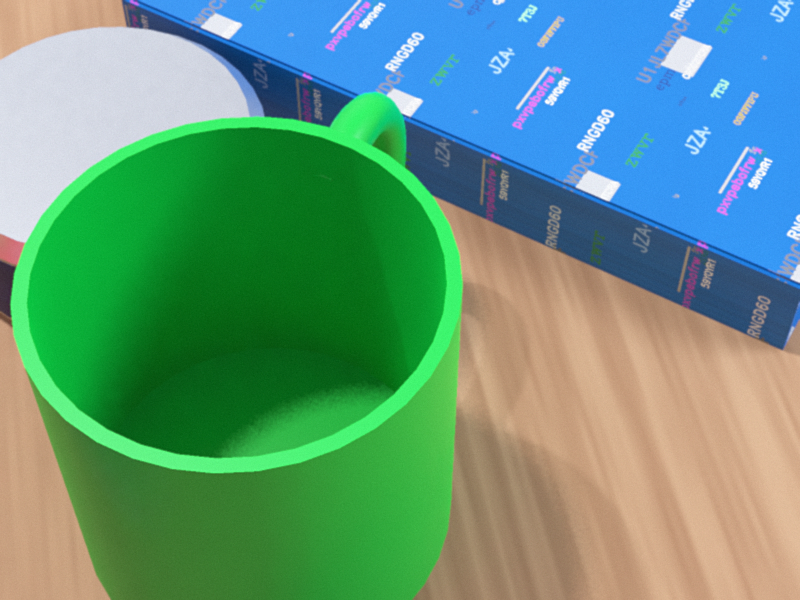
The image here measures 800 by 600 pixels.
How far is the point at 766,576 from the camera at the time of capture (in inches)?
13.68

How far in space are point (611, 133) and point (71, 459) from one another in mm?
175

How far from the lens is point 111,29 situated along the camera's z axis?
40.6 centimetres

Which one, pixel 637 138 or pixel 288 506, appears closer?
pixel 288 506

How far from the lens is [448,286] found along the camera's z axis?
29.2 centimetres

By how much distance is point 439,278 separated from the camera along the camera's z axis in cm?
30.7

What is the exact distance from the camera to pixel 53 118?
0.386 metres

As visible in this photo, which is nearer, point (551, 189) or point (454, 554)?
point (454, 554)

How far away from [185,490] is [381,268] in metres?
0.085

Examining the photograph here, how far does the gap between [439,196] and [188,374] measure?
8.8 centimetres

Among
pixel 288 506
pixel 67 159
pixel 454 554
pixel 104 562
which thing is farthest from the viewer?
pixel 67 159

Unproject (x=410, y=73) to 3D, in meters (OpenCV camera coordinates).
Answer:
(0.003, -0.061, 0.409)

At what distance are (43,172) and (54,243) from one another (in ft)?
0.247

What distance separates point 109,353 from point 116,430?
0.027m

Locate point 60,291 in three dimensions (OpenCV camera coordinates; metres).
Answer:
(-0.070, -0.002, 0.314)

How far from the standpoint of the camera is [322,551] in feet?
0.975

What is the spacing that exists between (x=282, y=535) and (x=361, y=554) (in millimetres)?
25

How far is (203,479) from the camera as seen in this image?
26.9 cm

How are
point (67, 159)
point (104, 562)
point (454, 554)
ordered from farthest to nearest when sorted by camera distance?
point (67, 159) > point (454, 554) > point (104, 562)

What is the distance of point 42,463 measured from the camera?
36.6cm

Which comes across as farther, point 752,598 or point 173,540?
point 752,598

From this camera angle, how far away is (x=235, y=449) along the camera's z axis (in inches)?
14.30

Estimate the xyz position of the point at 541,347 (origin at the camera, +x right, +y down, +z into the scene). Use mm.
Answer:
(36, 12, 386)
